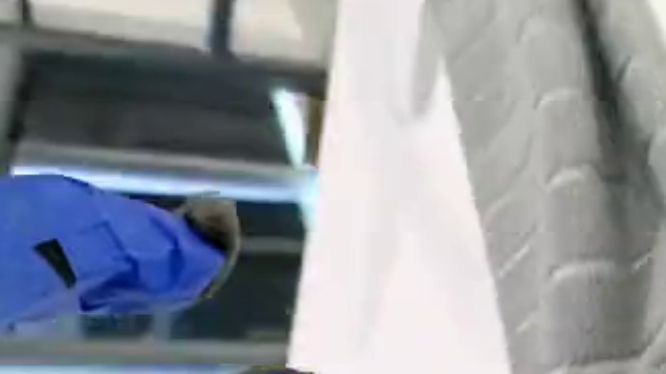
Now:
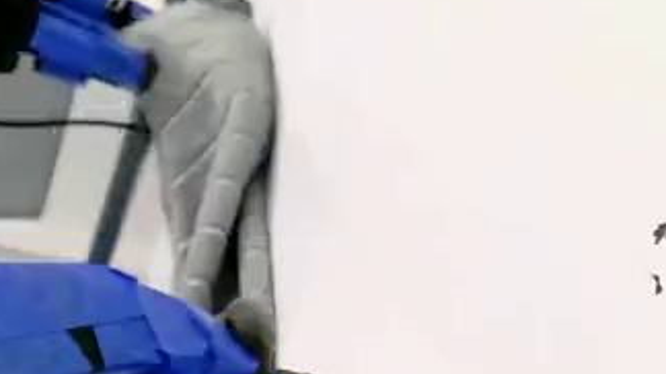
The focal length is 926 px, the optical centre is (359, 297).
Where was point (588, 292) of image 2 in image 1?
out of view
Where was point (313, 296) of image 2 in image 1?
out of view
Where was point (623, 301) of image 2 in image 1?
out of view
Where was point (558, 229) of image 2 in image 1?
out of view
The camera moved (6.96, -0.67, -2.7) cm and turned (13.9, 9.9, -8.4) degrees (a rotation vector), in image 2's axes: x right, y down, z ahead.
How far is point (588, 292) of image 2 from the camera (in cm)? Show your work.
Same point in image 1: out of view, so can't triangulate
Estimated depth ≈ 15.6 cm
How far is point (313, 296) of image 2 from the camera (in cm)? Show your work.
Same point in image 1: out of view, so can't triangulate
Estimated depth ≈ 29.2 cm
